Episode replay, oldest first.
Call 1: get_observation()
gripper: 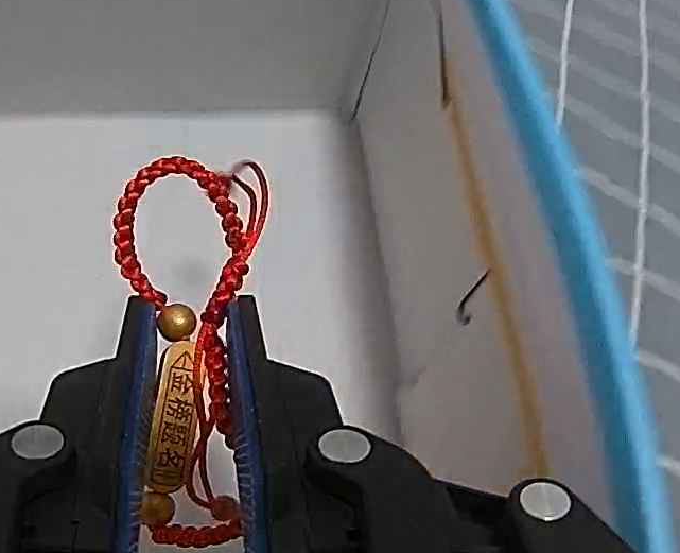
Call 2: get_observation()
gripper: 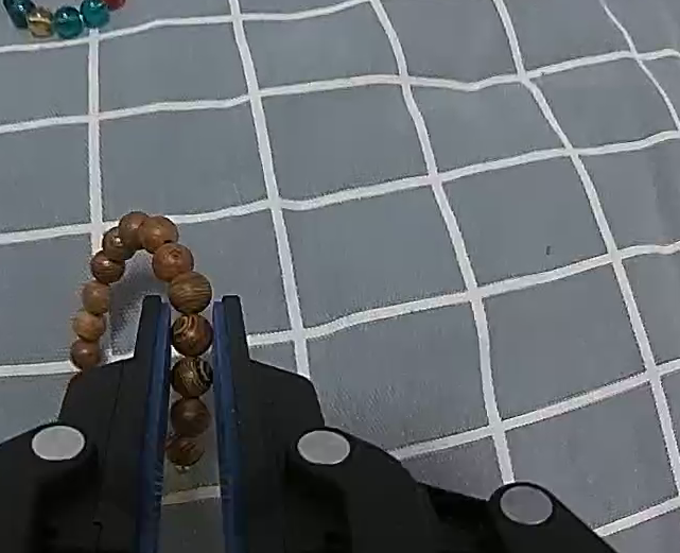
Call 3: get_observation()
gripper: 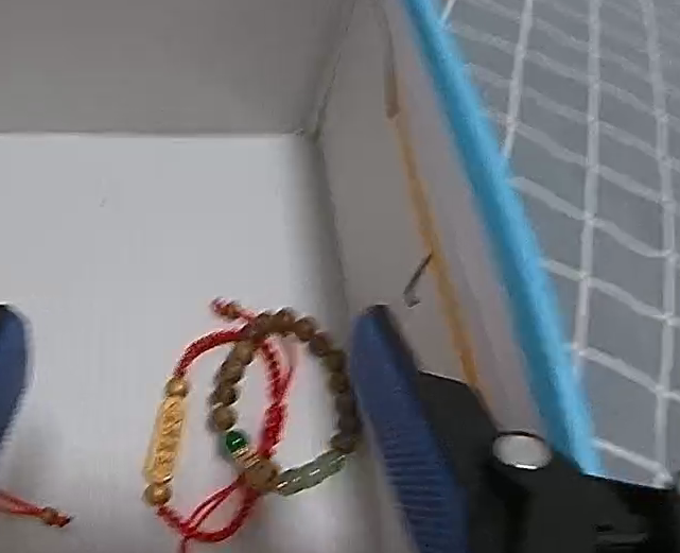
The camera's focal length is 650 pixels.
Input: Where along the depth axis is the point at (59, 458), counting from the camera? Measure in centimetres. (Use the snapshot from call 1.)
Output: Estimated at 7.3 cm.
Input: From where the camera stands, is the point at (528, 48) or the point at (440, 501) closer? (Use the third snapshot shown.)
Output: The closer one is the point at (440, 501).
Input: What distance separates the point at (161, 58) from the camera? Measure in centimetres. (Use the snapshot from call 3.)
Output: It's roughly 22.7 cm from the lens.
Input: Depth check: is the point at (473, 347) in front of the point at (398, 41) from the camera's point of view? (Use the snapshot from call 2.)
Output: Yes.
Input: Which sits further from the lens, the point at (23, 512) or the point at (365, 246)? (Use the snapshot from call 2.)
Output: Looks like the point at (365, 246).
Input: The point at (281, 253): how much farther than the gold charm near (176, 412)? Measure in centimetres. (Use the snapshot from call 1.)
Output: Around 11.0 cm, I think.
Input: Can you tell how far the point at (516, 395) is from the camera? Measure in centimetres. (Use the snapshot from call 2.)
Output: About 16.7 cm.
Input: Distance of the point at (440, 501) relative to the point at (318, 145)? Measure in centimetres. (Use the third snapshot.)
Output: That's roughly 21.5 cm.
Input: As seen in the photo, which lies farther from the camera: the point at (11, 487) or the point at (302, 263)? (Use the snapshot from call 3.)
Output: The point at (302, 263) is further.
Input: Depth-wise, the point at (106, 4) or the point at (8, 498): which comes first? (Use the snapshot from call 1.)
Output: Going with the point at (8, 498).
